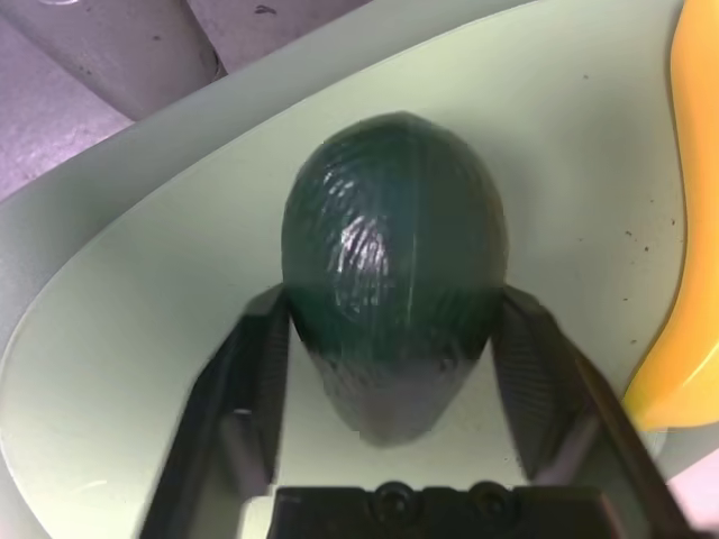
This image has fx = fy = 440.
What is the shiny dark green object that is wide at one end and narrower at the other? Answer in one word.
Avocado

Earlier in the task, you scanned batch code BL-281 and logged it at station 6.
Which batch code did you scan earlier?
BL-281

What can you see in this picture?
A dark green avocado sits between the dark gripper fingers above a pale green surface with a rounded edge, with a smooth yellow-orange object at the right.

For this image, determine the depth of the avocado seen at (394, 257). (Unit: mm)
94 mm.

